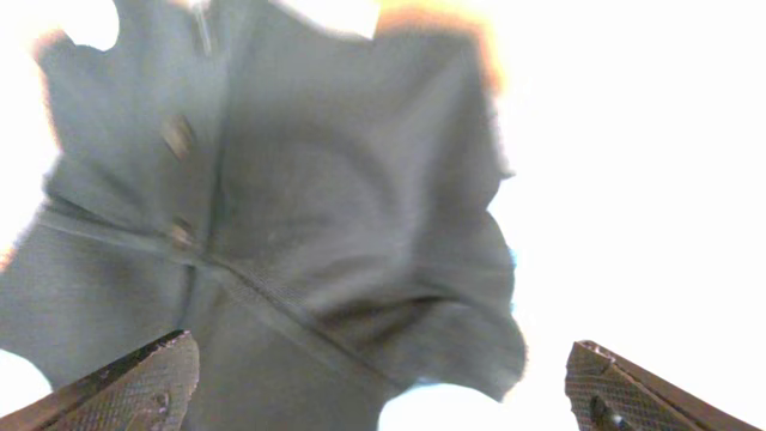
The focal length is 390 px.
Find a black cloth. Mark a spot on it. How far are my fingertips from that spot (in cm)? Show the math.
Where the fingertips would meet: pixel (380, 354), depth ≈ 9.5 cm
Black cloth: pixel (267, 220), depth ≈ 17.3 cm
Ahead = object depth − fingertip depth = 17.3 − 9.5 = 7.8 cm
Right of the fingertips ≈ -5.1 cm
Down from the fingertips ≈ -3.2 cm
Straight-line distance = √(ahead² + right² + down²) = √(7.8² + (-5.1)² + (-3.2)²) = 9.9 cm
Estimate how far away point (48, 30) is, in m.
0.16
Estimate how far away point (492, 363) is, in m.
0.18
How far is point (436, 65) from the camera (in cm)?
17.4
